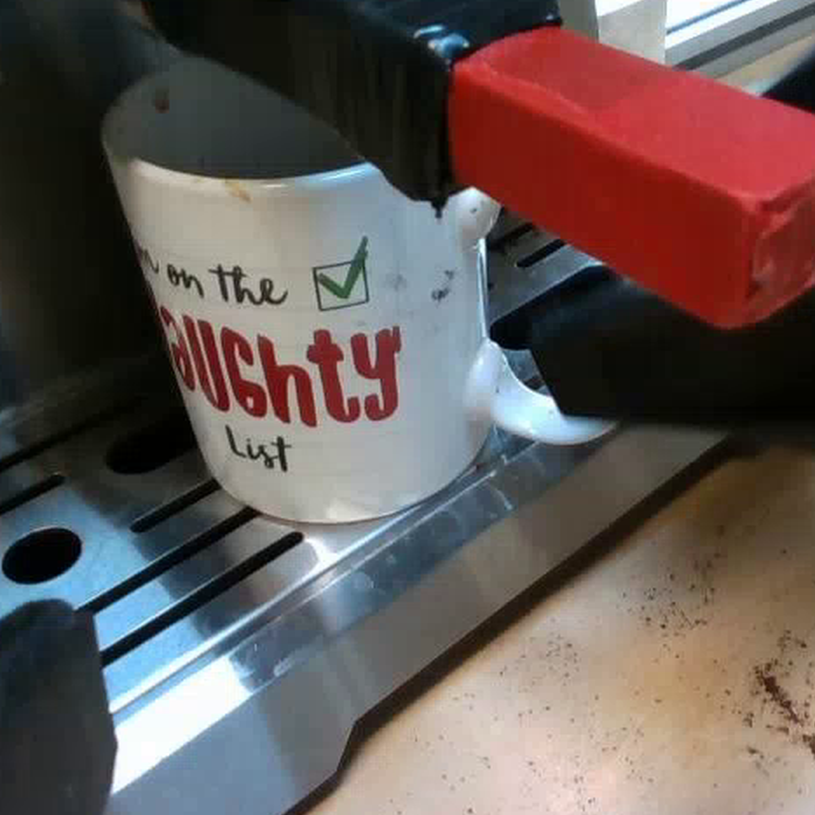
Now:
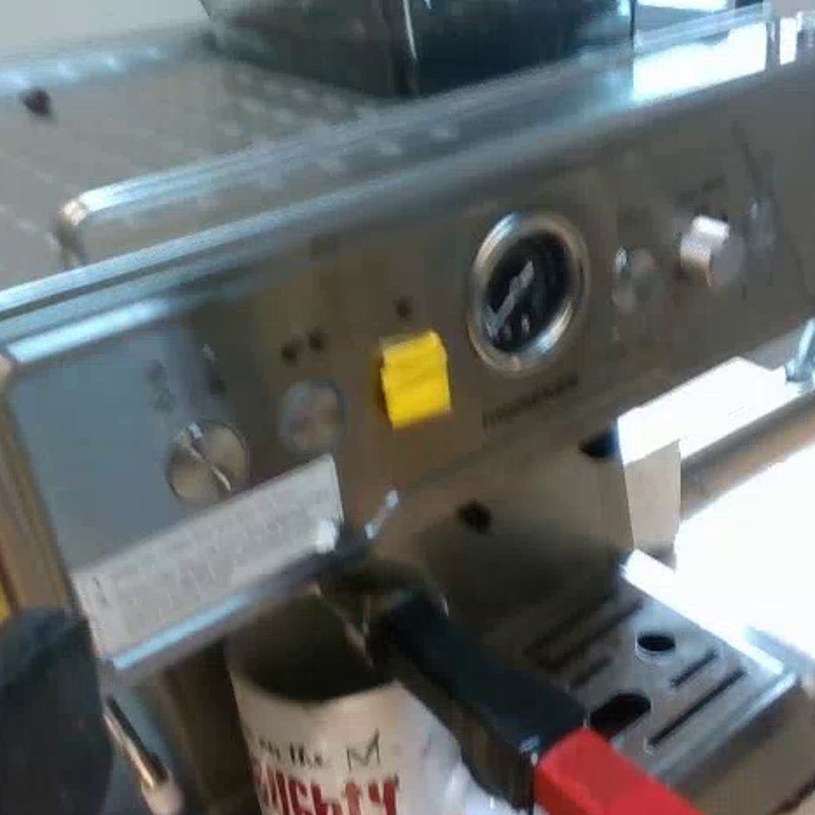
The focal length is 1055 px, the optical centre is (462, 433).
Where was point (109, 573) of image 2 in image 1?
out of view
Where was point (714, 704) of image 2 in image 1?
hidden
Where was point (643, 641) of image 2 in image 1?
hidden
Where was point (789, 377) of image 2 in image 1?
out of view
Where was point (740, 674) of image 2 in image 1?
hidden
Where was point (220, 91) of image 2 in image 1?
out of view
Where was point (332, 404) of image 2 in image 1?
out of view
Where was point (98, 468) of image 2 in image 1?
out of view
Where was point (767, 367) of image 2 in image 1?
out of view
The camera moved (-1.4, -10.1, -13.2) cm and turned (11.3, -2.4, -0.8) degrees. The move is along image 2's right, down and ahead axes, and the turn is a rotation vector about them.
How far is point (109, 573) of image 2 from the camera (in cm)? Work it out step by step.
Match in image 1: out of view, so can't triangulate
Depth ≈ 23.7 cm
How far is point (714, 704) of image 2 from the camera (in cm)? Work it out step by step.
Match in image 1: hidden, so can't triangulate
Depth ≈ 46.1 cm
